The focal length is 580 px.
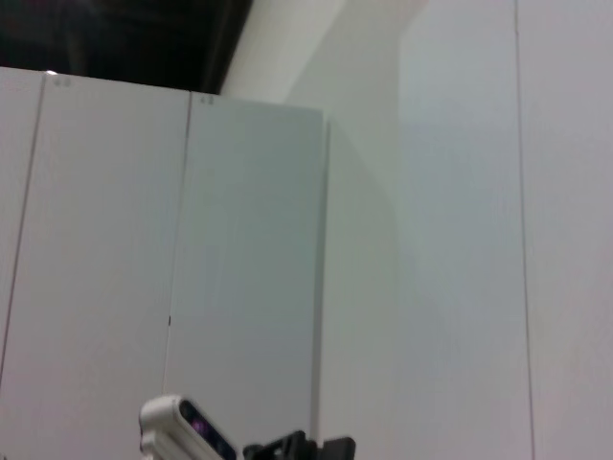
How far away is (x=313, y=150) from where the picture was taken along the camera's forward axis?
159.1 cm

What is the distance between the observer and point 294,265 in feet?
4.972

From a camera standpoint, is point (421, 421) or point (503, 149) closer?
point (503, 149)

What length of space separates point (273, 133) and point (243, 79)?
1.556 meters

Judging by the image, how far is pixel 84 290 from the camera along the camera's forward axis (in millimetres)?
1427

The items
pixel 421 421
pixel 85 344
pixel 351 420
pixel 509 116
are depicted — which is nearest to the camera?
pixel 509 116

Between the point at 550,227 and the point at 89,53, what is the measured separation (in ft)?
13.045

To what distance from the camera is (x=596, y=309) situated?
0.614 metres

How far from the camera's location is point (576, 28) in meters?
0.683

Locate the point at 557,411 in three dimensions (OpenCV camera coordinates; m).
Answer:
(0.273, 0.199, 0.654)

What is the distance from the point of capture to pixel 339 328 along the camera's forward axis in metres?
1.339

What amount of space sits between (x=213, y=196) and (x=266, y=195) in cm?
14.1

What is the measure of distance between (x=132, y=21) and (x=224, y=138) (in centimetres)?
257.6

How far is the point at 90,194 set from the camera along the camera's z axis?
4.845 ft

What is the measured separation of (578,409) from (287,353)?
0.916 metres

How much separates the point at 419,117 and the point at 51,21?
151.27 inches

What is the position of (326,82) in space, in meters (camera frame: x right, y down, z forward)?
(0.037, -0.426, 1.649)

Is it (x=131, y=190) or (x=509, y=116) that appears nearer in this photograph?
(x=509, y=116)

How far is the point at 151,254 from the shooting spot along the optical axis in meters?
1.469

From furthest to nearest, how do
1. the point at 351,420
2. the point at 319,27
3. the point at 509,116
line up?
1. the point at 319,27
2. the point at 351,420
3. the point at 509,116

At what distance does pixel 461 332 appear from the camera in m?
0.850

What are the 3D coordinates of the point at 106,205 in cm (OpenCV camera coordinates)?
(-52.2, -7.0, 147.7)

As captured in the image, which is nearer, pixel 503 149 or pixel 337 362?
pixel 503 149
